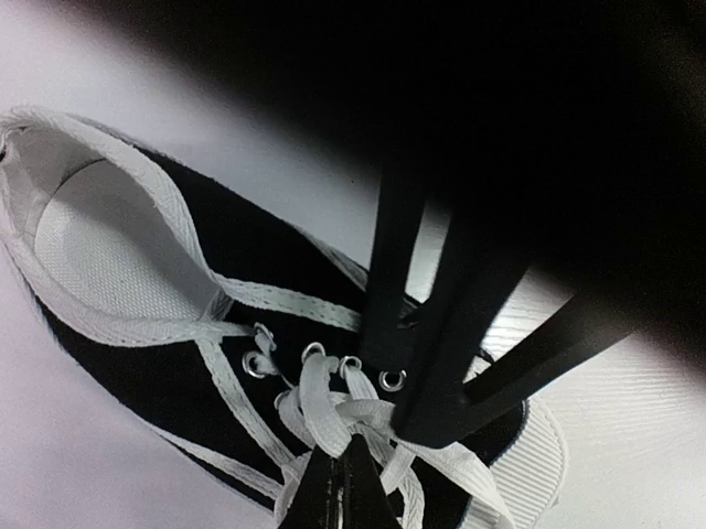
> Looking at this photo, what's the depth of point [121, 305]?
a) 0.229 m
b) 0.113 m
b
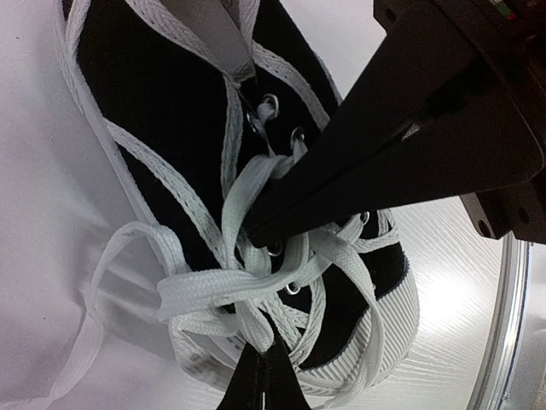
> Looking at this photo, what's the depth of point [142, 67]?
a) 0.031 m
b) 0.047 m
c) 0.070 m
c
